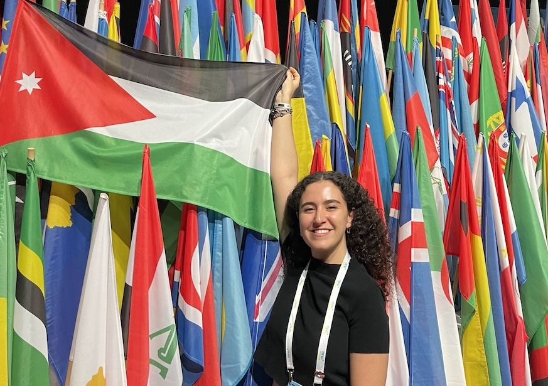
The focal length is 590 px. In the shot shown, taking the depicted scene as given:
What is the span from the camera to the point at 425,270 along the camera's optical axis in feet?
7.08

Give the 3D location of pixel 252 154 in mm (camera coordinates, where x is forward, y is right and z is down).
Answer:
(2087, -78, -136)

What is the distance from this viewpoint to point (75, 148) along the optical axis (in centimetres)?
192

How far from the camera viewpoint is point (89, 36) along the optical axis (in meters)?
1.99

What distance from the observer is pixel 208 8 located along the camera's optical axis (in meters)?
2.57

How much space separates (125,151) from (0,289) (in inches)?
22.2

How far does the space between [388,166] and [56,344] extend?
1.50m

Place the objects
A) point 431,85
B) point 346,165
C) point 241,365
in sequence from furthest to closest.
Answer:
point 431,85, point 346,165, point 241,365

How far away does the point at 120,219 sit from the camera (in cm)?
210

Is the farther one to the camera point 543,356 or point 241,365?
point 543,356

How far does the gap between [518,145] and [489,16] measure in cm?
86

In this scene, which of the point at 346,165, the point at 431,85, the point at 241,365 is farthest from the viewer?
the point at 431,85

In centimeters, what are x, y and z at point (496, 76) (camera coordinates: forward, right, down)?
(315, 120, -63)

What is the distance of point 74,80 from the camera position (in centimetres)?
195

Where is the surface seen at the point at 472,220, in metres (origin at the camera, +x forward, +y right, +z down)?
(2.31, 0.78, 0.11)

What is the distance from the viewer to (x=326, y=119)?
8.04ft

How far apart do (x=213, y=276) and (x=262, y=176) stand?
0.39 metres

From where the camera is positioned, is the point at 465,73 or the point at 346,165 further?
the point at 465,73

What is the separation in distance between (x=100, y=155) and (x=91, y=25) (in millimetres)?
692

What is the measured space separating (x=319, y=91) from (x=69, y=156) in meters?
1.08

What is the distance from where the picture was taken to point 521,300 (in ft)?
7.92

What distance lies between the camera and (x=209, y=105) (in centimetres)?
207

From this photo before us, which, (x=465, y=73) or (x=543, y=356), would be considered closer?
(x=543, y=356)
